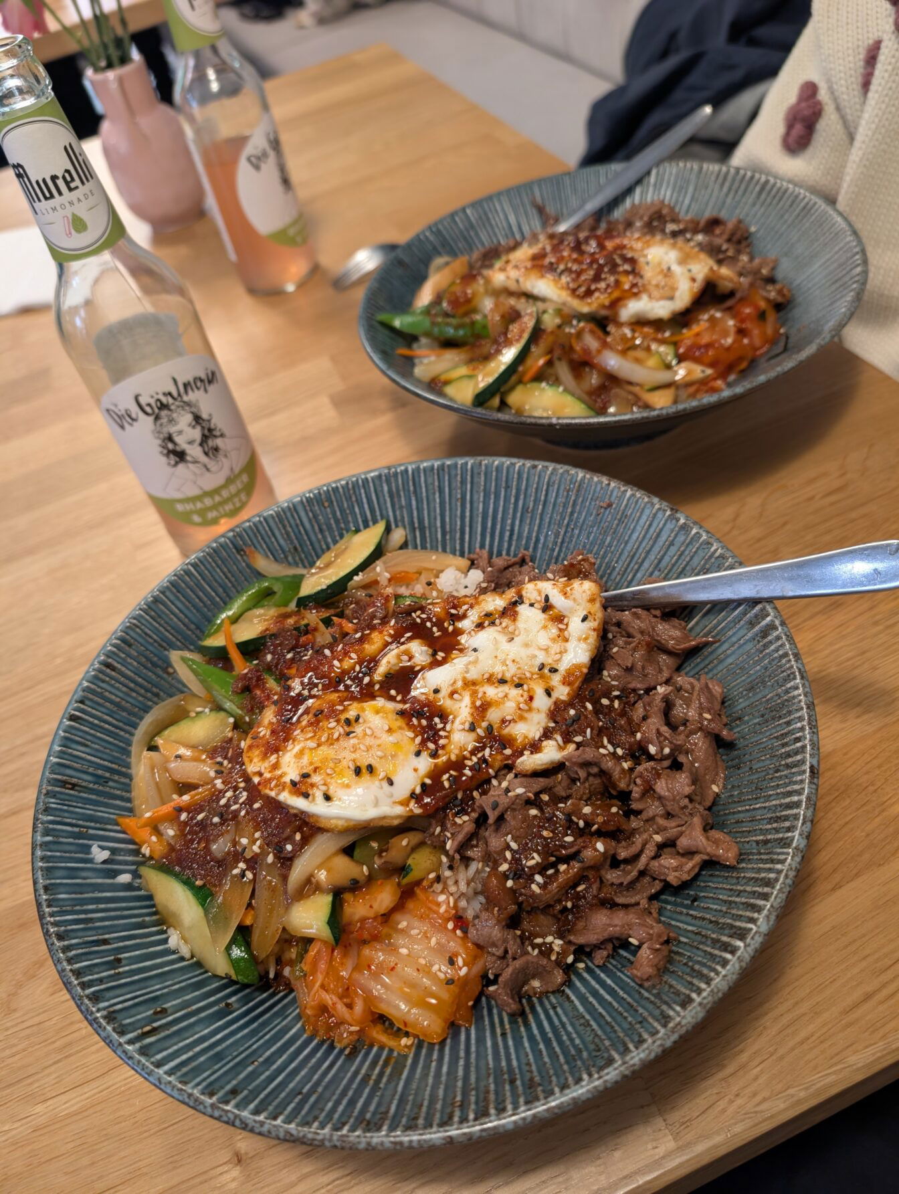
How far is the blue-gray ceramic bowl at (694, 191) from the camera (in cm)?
45.6
